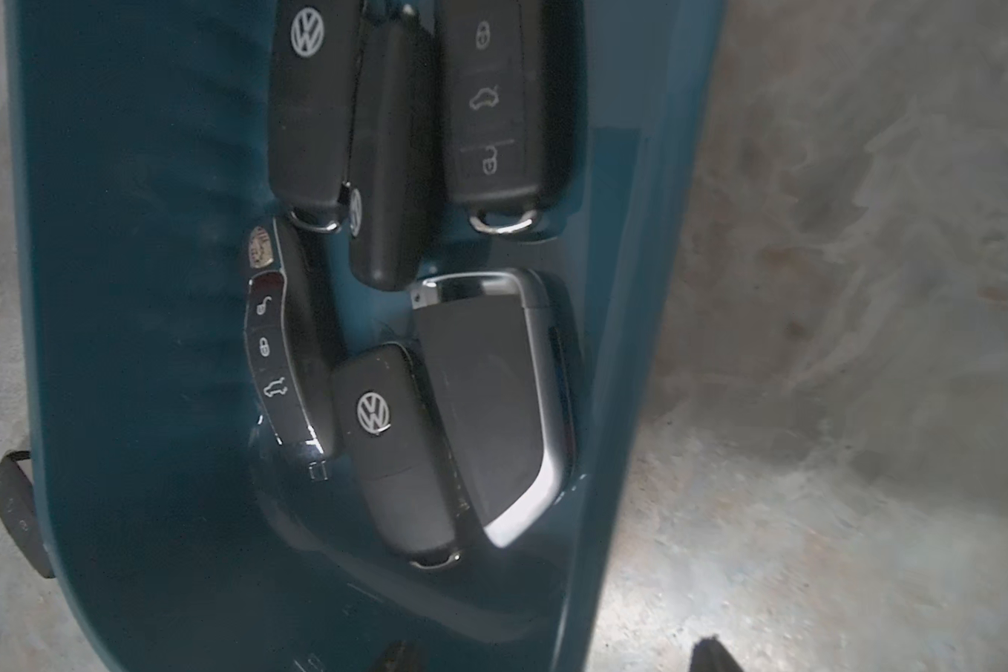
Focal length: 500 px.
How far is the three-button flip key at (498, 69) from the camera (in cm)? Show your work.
Actual span ≈ 3.3 cm
Edge pixels: (444, 71), (567, 67)
Span in the image = √((567 - 444)² + (71 - 67)²) = 123 px
Depth = focal length × actual span / span in the image = 500 × 3.3 / 123 = 13.4 cm
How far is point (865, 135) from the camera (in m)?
0.115
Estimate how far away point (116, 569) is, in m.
0.160
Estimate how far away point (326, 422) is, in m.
0.172
